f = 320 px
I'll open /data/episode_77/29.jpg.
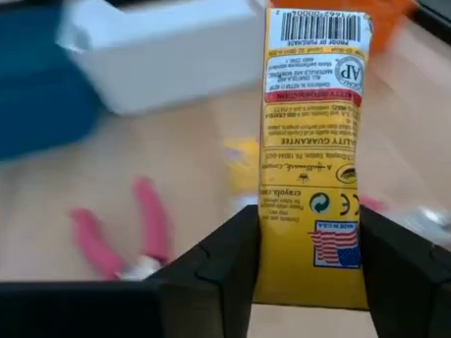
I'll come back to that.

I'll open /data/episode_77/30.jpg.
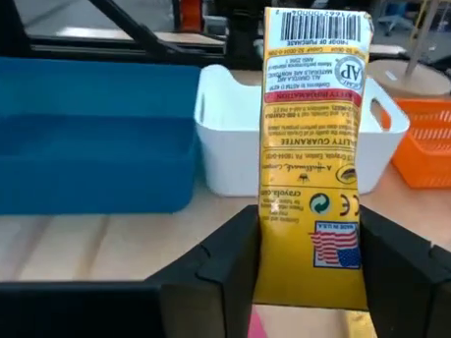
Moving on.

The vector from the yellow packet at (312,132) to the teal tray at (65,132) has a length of 37.0 cm.
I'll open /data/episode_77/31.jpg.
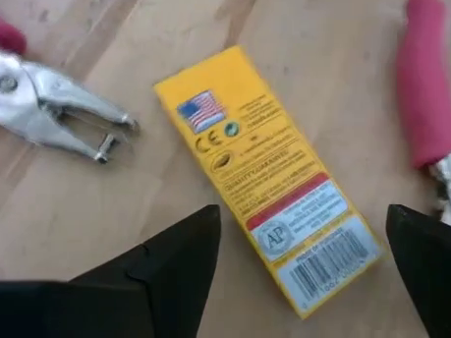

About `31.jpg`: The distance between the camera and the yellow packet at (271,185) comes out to 11.0 cm.
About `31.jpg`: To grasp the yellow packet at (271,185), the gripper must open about 3.7 cm.
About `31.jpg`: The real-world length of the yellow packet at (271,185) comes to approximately 9.6 cm.
